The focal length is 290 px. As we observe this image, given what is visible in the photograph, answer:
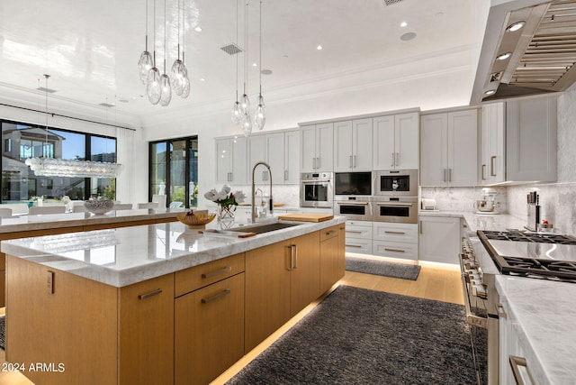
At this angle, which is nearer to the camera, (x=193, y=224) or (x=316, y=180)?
(x=193, y=224)

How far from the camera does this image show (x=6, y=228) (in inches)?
96.3

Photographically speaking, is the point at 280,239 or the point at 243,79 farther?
the point at 243,79

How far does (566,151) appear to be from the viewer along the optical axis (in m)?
1.99

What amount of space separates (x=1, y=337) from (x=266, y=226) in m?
2.31

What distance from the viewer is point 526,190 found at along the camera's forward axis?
3225 mm

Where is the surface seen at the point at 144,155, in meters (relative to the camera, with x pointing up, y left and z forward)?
(1.13, 4.41, 8.81)

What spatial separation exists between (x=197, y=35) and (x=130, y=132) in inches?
219

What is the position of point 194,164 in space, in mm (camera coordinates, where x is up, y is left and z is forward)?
(774, 2586, 7969)

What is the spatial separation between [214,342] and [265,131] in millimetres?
5195

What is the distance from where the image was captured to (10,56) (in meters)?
4.78

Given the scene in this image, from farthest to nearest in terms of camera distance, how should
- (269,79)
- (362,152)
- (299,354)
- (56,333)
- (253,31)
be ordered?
(269,79) → (362,152) → (253,31) → (299,354) → (56,333)

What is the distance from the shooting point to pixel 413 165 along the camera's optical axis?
446 cm

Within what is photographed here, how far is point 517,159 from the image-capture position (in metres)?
2.37

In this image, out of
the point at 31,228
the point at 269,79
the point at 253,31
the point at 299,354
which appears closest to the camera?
the point at 299,354

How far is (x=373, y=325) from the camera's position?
2.53 meters

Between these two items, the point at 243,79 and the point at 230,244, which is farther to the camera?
the point at 243,79

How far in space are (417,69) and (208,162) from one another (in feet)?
17.0

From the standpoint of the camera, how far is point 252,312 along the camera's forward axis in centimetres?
183

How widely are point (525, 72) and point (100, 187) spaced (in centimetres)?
906

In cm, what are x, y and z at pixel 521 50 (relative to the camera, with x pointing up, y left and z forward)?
(65, -107, 132)

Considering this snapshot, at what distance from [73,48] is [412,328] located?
594 cm

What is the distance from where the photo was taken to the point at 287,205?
6355mm
